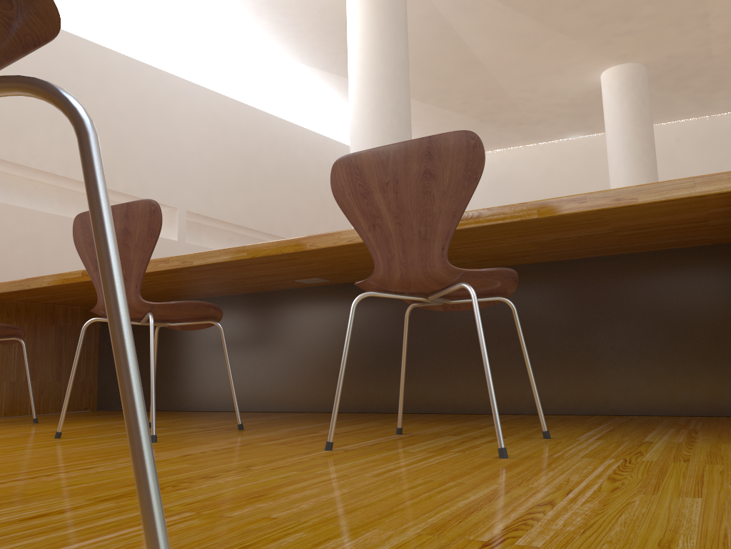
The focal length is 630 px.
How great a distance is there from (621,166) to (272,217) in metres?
3.32

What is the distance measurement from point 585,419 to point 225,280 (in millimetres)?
1477

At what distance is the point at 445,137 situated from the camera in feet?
4.56

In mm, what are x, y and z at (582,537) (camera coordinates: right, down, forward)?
(226, 274, 661)

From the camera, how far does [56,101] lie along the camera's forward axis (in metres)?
0.38

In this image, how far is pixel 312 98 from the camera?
676 centimetres

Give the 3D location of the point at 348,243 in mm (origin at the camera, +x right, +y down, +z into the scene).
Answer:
(-54, -95, 1939)

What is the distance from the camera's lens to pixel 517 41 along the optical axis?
5659 mm

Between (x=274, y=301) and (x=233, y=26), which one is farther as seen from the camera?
(x=233, y=26)

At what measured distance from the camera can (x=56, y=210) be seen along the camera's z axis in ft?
14.0

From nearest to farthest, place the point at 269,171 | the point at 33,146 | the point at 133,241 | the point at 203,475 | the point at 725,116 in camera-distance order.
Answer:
the point at 203,475 → the point at 133,241 → the point at 33,146 → the point at 269,171 → the point at 725,116

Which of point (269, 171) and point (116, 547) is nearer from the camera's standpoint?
point (116, 547)

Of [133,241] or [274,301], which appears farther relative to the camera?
[274,301]

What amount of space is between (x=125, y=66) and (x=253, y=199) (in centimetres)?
160

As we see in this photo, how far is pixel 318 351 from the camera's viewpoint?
9.22 ft

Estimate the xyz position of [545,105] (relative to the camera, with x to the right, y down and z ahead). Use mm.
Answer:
(1989, -1863, 6987)

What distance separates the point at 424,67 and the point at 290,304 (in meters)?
3.95

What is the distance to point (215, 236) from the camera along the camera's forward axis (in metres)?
5.62

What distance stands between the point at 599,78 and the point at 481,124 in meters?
1.50

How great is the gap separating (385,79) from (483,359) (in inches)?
128

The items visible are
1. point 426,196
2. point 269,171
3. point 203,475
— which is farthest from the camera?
point 269,171

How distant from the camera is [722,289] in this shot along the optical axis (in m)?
2.07

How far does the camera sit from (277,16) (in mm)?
5208
